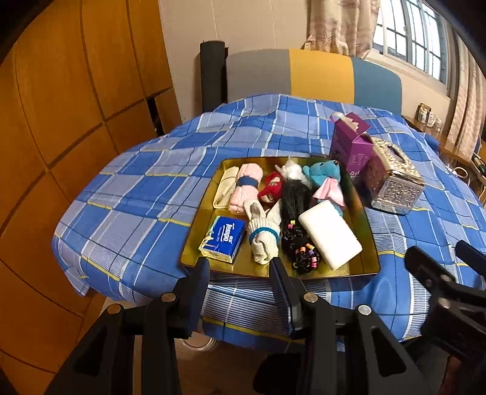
**To slide the teal plush toy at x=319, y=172 toward the centre of the photo, which side of it should you push on, left or right?**
right

**Which half of the photo could be discarded by mistake without losing the teal plush toy, right or left?**
left

